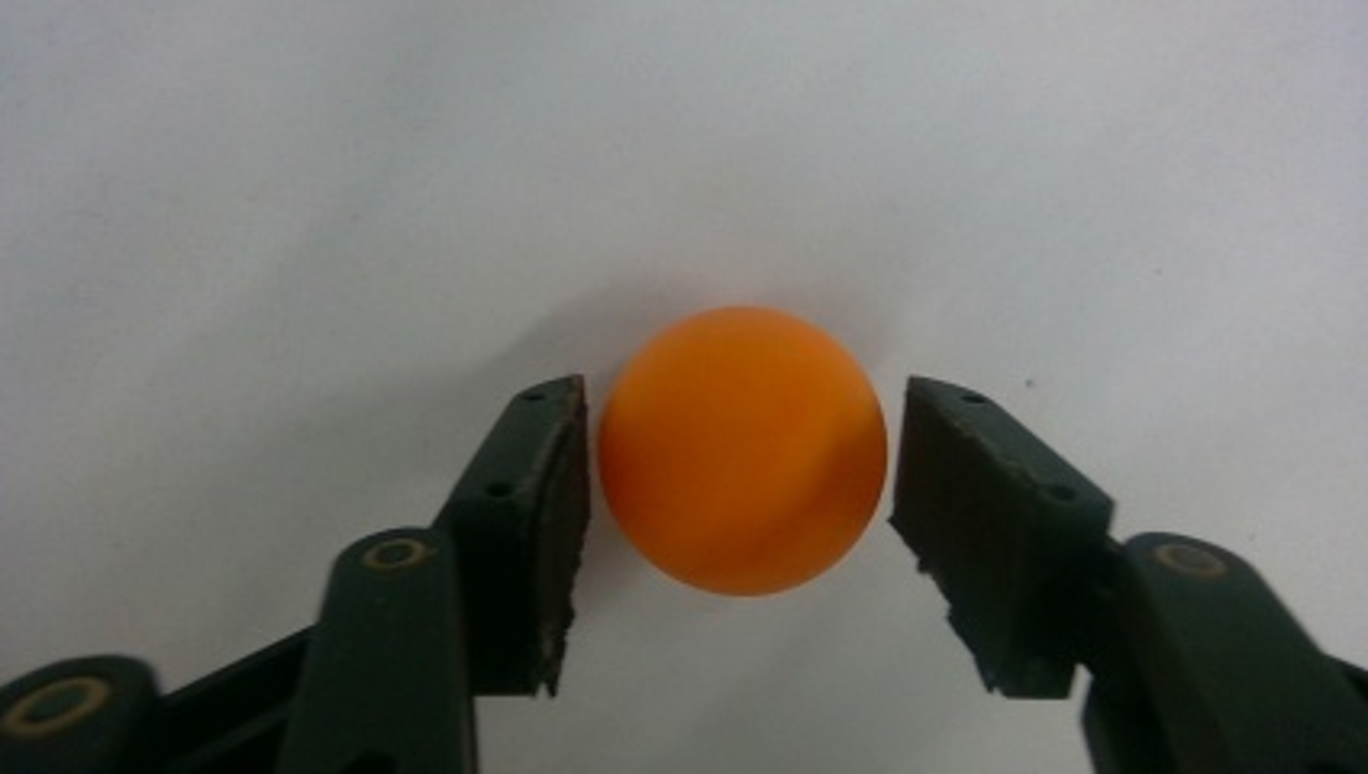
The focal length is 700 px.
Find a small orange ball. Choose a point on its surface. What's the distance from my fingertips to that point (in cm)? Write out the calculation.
Where the fingertips would meet: at (744, 433), depth ≈ 11.4 cm
Small orange ball: at (743, 446), depth ≈ 7.9 cm
Ahead = object depth - fingertip depth = 7.9 - 11.4 = -3.5 cm
Right of the fingertips ≈ -0.3 cm
Down from the fingertips ≈ -0.1 cm
Distance = sqrt(ahead^2 + right^2 + down^2) = sqrt((-3.5)^2 + (-0.3)^2 + (-0.1)^2) = 3.5 cm
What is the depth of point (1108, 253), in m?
0.133
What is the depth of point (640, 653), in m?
0.135
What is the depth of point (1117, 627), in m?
0.061
